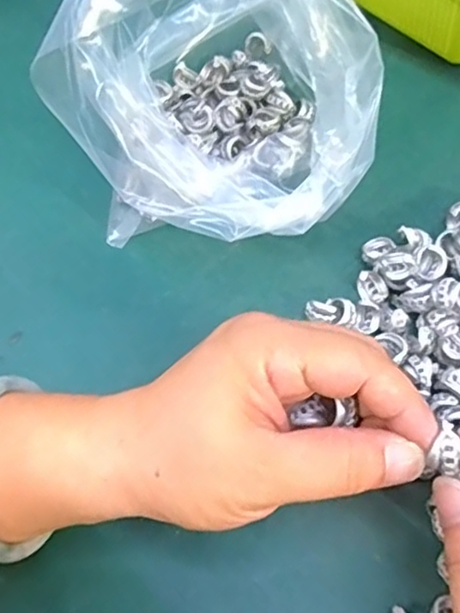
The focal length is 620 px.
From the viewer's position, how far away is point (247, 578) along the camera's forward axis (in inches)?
10.49

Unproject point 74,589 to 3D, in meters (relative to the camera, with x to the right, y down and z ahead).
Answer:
(-0.065, 0.118, 0.264)

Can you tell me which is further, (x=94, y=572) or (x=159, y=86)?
(x=159, y=86)

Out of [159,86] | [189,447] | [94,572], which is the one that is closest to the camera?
[189,447]

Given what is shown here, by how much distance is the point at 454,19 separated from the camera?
1.186 feet

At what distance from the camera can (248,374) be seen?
0.203m

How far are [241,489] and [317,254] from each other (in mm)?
170

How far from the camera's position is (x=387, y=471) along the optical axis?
204 millimetres

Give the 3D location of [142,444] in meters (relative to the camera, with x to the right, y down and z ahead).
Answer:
(-0.028, 0.045, 0.203)

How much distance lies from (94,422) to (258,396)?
2.30 inches

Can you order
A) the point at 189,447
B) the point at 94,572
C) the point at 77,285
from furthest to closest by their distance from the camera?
the point at 77,285
the point at 94,572
the point at 189,447

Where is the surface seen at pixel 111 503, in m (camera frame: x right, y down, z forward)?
(-0.041, 0.067, 0.215)

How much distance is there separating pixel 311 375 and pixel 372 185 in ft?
0.618

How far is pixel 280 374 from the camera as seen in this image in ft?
0.670

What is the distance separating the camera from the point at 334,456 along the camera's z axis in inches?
7.86

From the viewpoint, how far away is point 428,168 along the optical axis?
36.5 centimetres

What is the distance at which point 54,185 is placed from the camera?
0.360 metres

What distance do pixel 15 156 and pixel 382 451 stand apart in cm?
27.9

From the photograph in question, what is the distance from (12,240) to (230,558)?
202 mm

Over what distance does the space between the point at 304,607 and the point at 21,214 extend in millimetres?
247

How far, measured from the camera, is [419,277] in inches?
12.17

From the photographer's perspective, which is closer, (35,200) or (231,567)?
(231,567)

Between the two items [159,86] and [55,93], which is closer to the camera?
[55,93]
